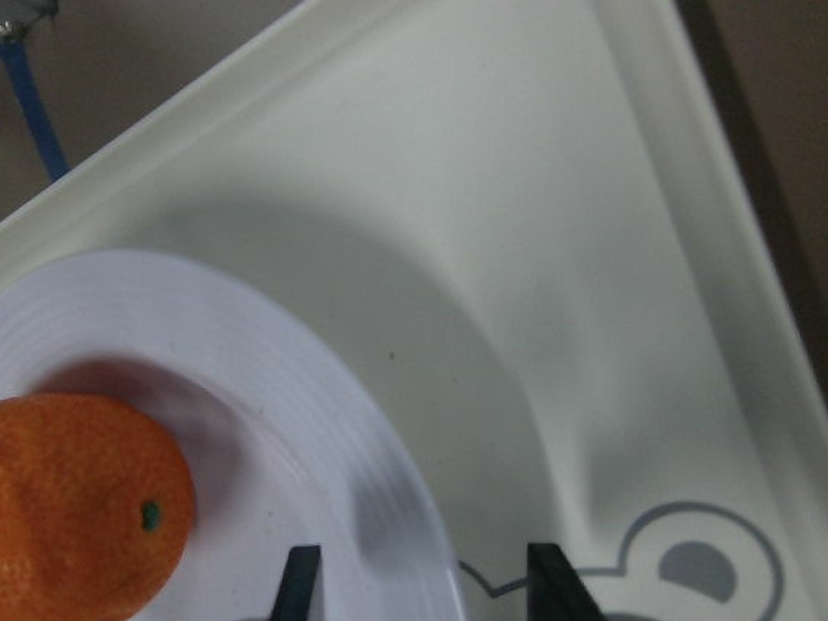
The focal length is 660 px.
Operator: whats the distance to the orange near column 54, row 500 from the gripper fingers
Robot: 0.101 m
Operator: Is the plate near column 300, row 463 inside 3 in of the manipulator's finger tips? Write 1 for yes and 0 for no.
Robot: 1
